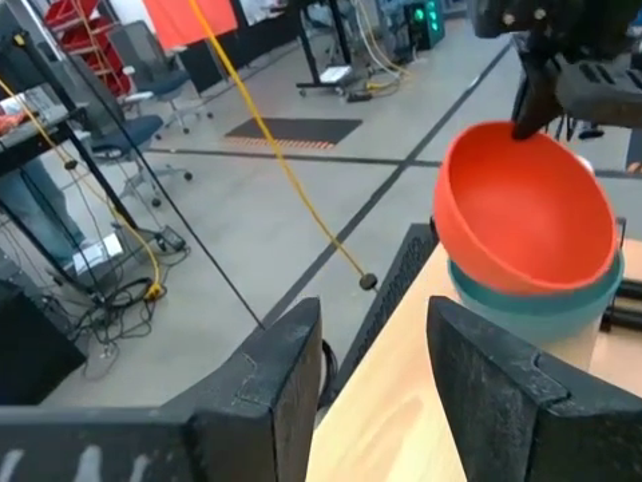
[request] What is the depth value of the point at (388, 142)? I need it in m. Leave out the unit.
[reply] 3.10
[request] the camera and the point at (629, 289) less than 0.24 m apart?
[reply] Nope.
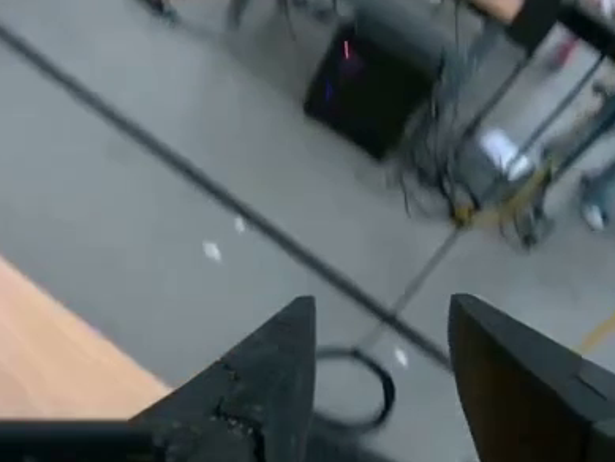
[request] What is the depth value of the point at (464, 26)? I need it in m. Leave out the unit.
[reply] 2.47
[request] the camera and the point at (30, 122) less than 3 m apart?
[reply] Yep.
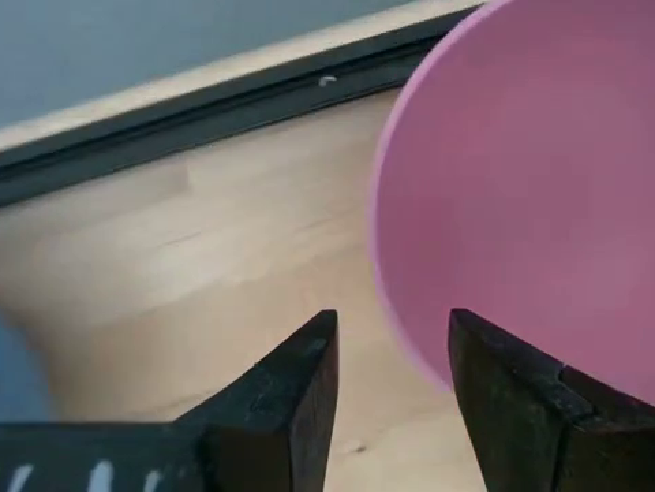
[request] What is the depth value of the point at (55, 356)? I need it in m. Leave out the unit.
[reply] 0.22
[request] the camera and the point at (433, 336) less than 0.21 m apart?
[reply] Yep.
